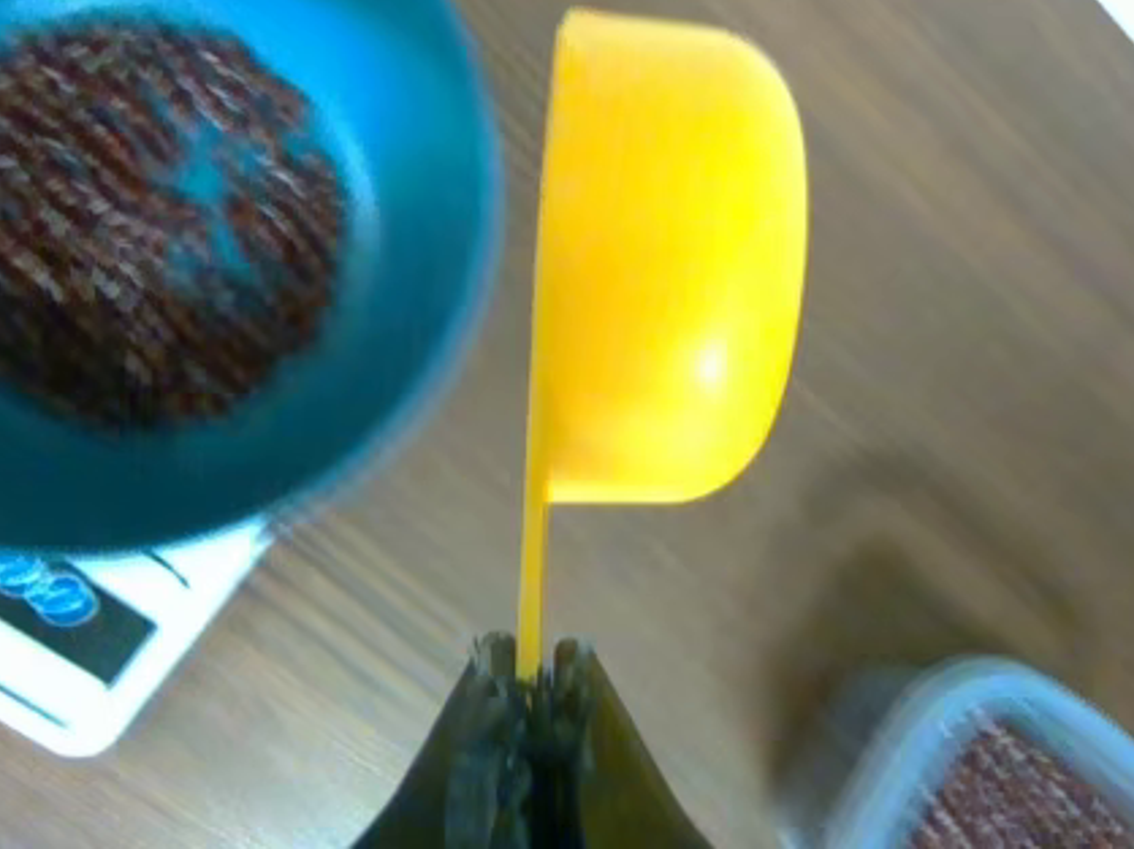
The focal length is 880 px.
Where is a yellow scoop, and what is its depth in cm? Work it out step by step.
Location: (671, 242)
Opposite edges: (533, 342), (790, 361)
Apparent size = √((790 - 533)² + (361 - 342)²) = 258 px
Real size ≈ 3.1 cm
Distance = focal length × real size / apparent size = 880 × 3.1 / 258 = 10.6 cm
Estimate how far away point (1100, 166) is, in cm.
40.5
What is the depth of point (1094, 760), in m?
0.311
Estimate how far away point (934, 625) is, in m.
0.367
